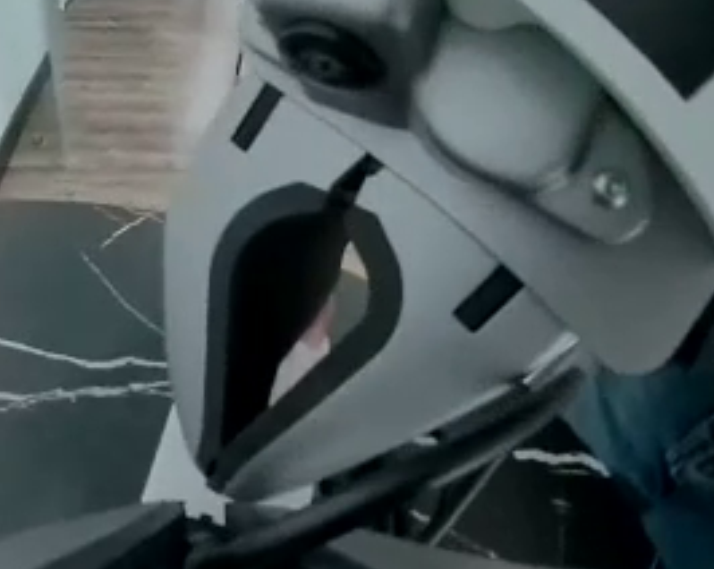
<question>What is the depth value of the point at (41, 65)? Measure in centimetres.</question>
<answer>122.3 cm.</answer>
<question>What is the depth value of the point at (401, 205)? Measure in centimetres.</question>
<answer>10.1 cm.</answer>
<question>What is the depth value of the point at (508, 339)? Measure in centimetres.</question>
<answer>9.7 cm.</answer>
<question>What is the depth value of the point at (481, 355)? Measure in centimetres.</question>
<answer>9.9 cm.</answer>
